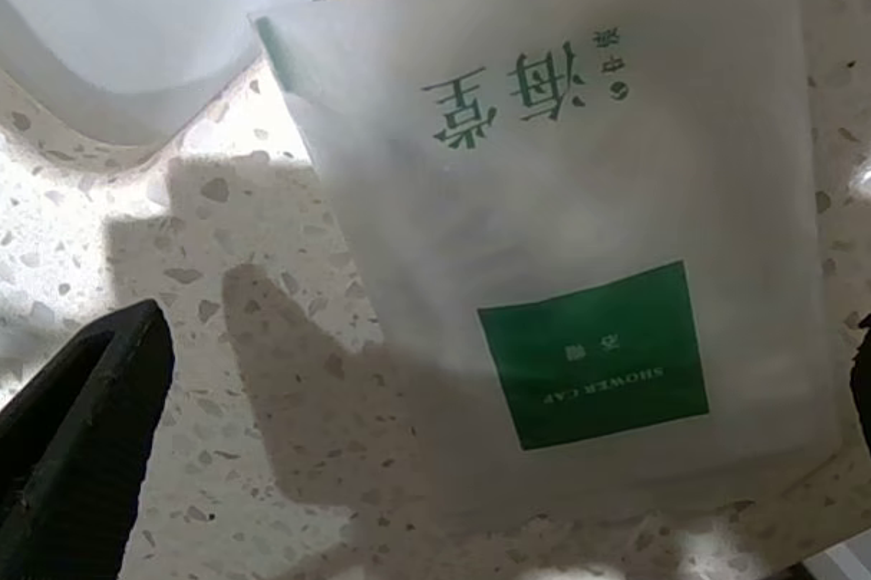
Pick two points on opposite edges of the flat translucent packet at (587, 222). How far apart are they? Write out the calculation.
True span ≈ 6.4 cm
Opposite edges: (367, 289), (811, 155)
Span in the image = √((811 - 367)² + (289 - 155)²) = 464 px
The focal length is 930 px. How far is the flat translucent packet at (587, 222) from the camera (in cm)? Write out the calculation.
Distance = focal length × true span / span in the image = 930 × 6.4 / 464 = 12.8 cm
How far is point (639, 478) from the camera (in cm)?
15.5
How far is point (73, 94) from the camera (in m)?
0.14
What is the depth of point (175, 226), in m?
0.15
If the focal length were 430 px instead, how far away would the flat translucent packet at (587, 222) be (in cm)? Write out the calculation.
Distance = focal length × true span / span in the image = 430 × 6.4 / 464 = 5.9 cm
